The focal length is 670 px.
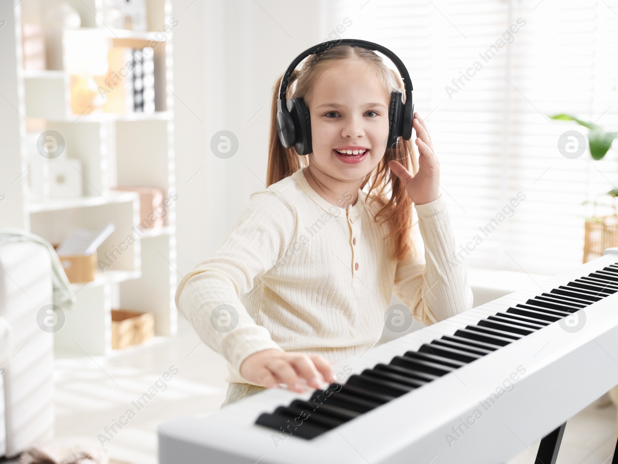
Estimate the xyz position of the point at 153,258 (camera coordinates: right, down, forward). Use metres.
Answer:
(-0.75, 0.13, 3.26)

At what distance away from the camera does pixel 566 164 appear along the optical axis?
285 centimetres

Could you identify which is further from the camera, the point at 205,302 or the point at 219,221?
the point at 219,221

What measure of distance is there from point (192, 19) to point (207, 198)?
0.91 meters

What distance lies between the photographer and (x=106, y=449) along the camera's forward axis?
80.4 inches

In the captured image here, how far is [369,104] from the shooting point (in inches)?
45.7

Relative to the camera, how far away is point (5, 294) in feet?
6.58

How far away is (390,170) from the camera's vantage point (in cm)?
130

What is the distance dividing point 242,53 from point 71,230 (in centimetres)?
124

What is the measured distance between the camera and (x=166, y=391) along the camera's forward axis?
2.55m

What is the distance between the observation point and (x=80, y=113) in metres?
2.77

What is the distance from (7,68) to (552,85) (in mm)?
2197

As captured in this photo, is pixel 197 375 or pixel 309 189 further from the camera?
pixel 197 375

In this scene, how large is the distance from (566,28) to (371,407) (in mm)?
2618

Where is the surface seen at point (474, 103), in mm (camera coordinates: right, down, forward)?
(756, -586, 3048)

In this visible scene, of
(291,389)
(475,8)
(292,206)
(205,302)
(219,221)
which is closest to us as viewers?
(291,389)

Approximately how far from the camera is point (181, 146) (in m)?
3.52

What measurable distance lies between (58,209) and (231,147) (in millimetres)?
932

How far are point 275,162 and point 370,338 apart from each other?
1.30 ft

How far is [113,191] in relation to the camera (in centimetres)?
307

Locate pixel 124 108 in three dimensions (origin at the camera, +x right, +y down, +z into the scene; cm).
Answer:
(-82, -55, 297)

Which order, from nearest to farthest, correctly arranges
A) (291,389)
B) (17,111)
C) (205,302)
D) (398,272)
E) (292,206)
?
1. (291,389)
2. (205,302)
3. (292,206)
4. (398,272)
5. (17,111)

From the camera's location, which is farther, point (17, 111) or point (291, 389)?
point (17, 111)
